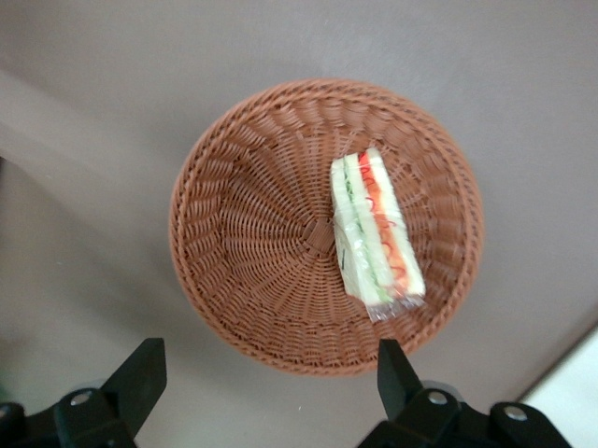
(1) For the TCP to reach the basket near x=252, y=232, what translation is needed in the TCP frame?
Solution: Left: 3.8 cm, up: 1.1 cm, forward: 22.6 cm.
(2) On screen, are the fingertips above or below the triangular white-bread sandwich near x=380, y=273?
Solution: Below.
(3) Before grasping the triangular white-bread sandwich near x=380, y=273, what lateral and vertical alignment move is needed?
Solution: Right: 7.2 cm, up: 0.1 cm.
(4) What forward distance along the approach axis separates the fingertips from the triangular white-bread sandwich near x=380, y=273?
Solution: ~11.1 cm.
